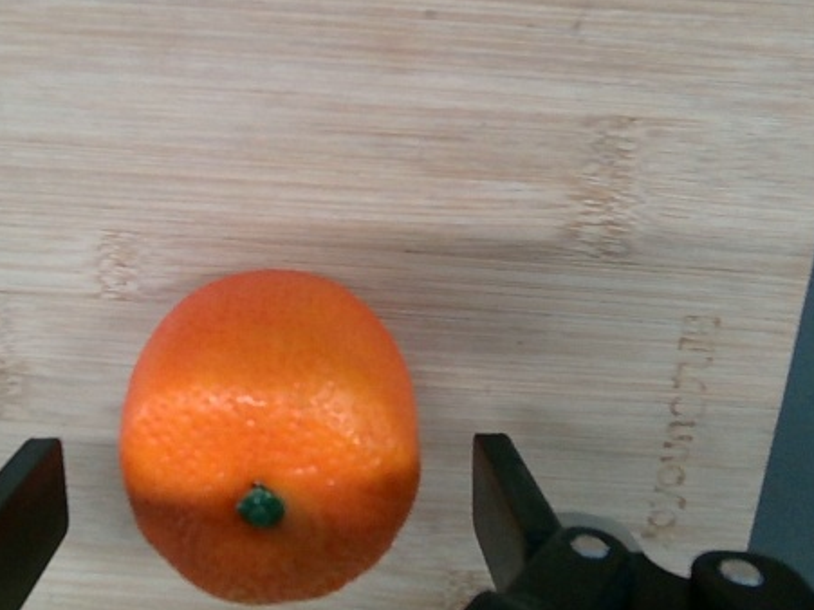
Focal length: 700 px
Looking at this photo, what's the depth of the orange?
Around 5.2 inches.

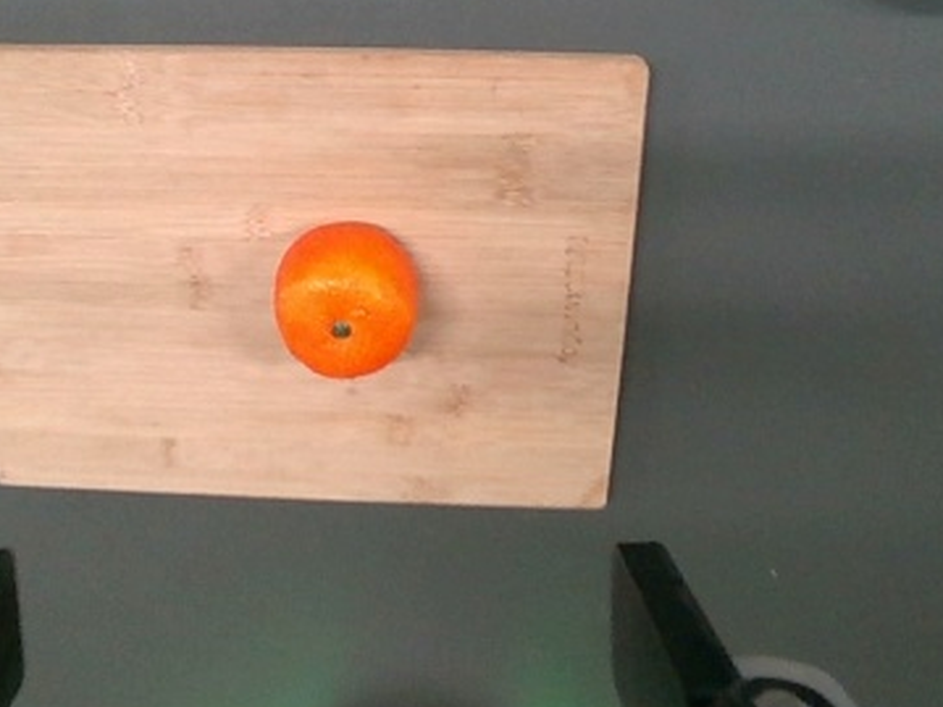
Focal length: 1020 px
Looking at this photo, what's the depth of the orange?
Around 17.5 inches.

